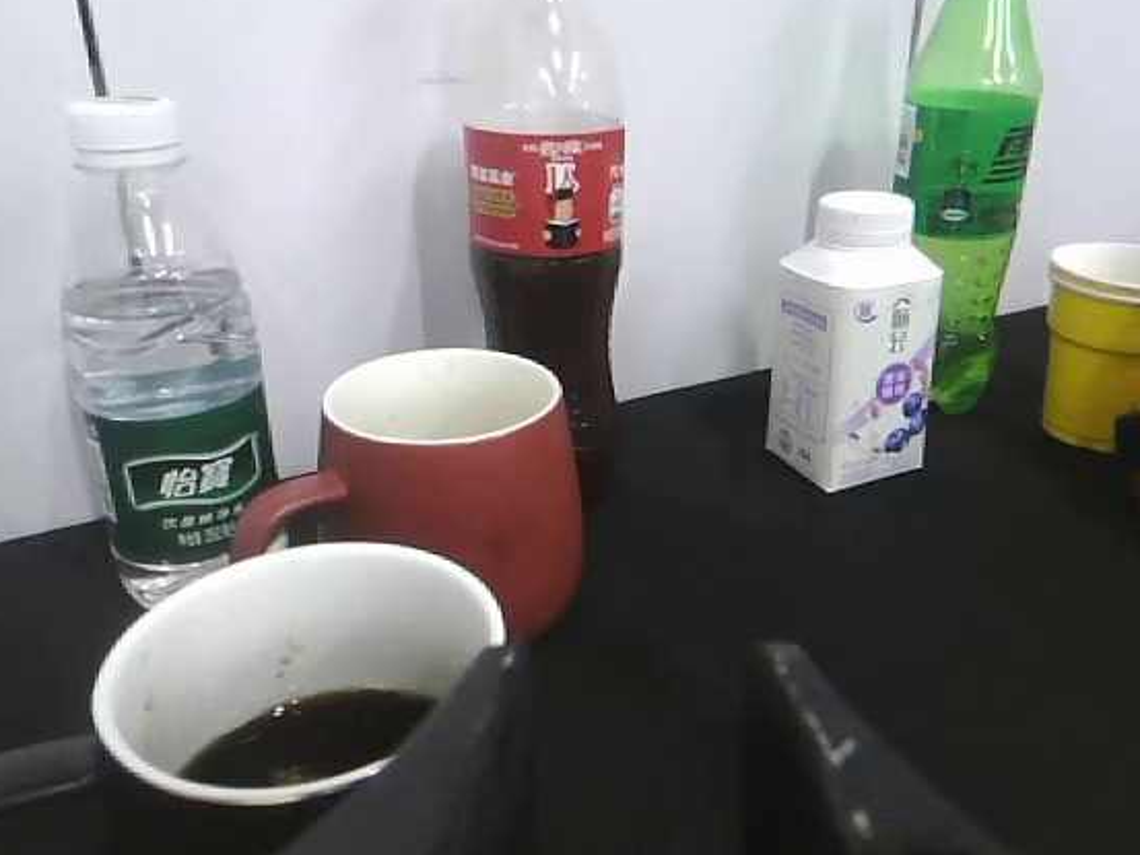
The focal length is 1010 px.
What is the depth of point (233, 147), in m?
0.395
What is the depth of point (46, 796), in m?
0.195
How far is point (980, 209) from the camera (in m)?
0.473
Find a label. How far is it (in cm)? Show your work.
Pixel: (543, 192)
Edges: (471, 192), (623, 192)
Apparent span = 623 - 471 = 152 px
Actual span ≈ 5.7 cm
Depth = focal length · actual span / apparent span = 1010 · 5.7 / 152 = 37.9 cm
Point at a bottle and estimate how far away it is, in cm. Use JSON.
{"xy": [163, 355], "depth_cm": 32.0}
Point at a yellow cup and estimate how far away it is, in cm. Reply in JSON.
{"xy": [1120, 295], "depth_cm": 45.2}
